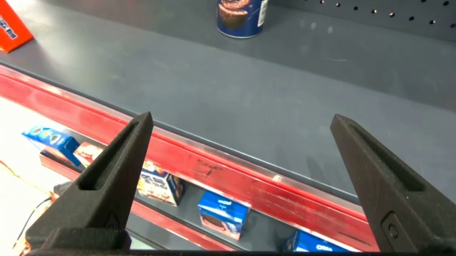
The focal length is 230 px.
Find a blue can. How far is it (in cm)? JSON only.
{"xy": [241, 13], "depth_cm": 31.1}
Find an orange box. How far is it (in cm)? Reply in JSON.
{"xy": [16, 35], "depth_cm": 30.7}
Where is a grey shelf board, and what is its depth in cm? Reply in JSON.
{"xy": [252, 92], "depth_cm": 27.6}
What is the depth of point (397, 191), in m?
0.076
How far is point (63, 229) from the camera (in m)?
0.058
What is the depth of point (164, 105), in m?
0.261
